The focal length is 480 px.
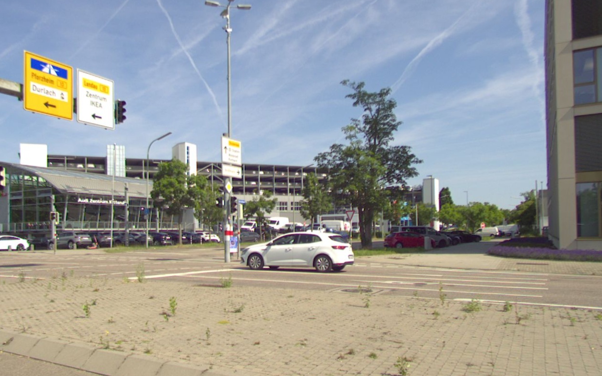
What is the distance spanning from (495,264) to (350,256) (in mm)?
10113

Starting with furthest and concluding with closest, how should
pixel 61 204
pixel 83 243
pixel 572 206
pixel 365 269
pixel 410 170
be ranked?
pixel 61 204 > pixel 83 243 > pixel 410 170 > pixel 572 206 > pixel 365 269

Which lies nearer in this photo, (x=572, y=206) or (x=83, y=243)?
(x=572, y=206)

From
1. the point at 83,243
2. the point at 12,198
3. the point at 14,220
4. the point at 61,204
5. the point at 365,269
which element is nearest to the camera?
the point at 365,269

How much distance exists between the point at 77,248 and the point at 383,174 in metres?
26.8

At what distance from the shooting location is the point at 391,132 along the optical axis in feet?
113

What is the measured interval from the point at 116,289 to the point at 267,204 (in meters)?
43.5

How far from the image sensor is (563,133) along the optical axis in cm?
2814

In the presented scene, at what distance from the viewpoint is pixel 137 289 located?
923 centimetres

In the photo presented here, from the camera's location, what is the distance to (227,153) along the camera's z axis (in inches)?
934

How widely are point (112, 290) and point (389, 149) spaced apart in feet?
90.3

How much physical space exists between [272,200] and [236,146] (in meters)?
28.1

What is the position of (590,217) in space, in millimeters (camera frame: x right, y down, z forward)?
(15415, 1612, 27730)

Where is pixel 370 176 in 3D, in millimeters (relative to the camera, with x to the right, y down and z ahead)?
(4405, -712, 31883)

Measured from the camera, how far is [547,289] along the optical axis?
37.5 feet

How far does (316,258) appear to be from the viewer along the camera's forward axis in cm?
1690

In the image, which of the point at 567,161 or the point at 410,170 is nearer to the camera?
the point at 567,161

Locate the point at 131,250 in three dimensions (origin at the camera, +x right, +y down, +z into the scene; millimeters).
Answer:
(-13870, 4931, 37696)

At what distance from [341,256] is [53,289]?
9716mm

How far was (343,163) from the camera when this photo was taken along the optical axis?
36136 mm

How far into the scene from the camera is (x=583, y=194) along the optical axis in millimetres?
32570

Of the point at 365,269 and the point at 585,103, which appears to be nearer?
the point at 365,269

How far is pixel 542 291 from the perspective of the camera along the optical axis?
1122cm
